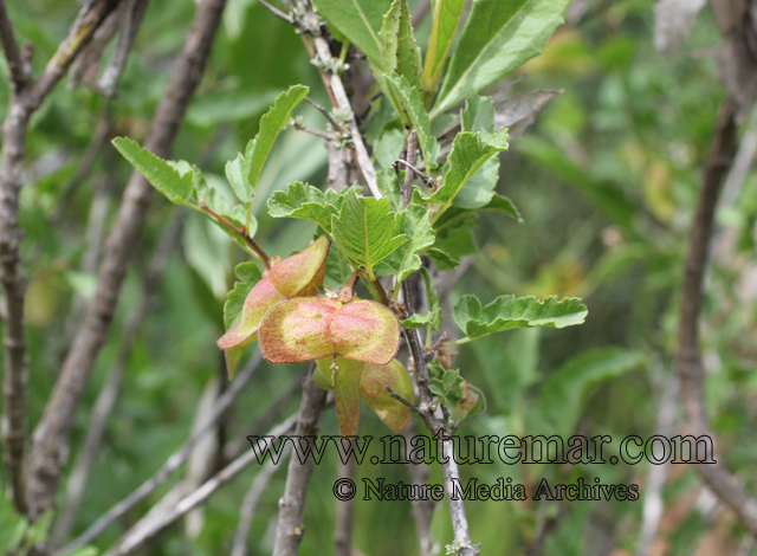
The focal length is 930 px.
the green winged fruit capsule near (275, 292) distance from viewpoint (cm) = 15.5
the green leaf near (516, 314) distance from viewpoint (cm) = 15.5
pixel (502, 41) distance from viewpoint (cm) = 17.0
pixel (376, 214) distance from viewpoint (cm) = 14.0
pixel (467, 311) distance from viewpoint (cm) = 16.1
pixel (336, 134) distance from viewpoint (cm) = 16.9
